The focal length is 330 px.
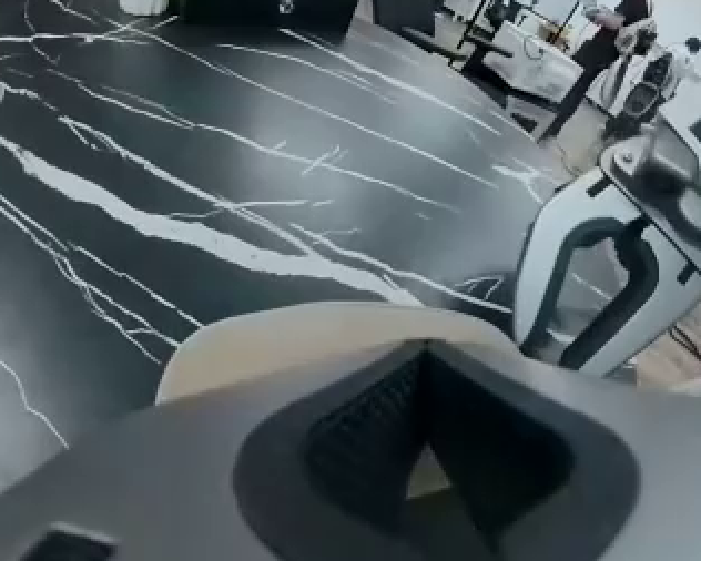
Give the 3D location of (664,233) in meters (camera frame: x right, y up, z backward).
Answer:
(0.159, 0.013, -0.126)

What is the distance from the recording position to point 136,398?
0.140 metres

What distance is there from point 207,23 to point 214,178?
250mm

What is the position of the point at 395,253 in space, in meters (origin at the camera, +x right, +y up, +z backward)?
(0.030, 0.017, -0.224)

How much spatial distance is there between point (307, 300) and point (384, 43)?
1.530 feet

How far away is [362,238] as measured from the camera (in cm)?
22.2

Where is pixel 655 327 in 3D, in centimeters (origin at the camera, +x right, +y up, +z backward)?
(15.1, -3.5, -13.3)

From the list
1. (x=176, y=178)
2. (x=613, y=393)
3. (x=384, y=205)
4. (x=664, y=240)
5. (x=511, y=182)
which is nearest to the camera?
(x=613, y=393)

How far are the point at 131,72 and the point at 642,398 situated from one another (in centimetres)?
36.3

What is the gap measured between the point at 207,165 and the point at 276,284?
0.322 ft

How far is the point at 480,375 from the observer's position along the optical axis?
9.0 centimetres

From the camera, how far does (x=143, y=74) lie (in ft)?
0.767

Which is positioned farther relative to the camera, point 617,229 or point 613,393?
point 617,229

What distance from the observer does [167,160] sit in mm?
203

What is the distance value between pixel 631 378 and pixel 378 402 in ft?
0.874

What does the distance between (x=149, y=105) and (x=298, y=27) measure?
0.264 m

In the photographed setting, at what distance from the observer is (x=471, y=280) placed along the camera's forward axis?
23.2 cm

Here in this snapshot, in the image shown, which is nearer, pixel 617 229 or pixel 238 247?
pixel 617 229

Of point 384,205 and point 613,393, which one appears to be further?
point 384,205

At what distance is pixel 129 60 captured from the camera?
23.6cm

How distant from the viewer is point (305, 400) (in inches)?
2.99

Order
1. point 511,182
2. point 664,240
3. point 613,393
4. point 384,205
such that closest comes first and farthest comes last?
point 613,393, point 664,240, point 384,205, point 511,182

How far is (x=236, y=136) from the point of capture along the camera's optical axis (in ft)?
0.766
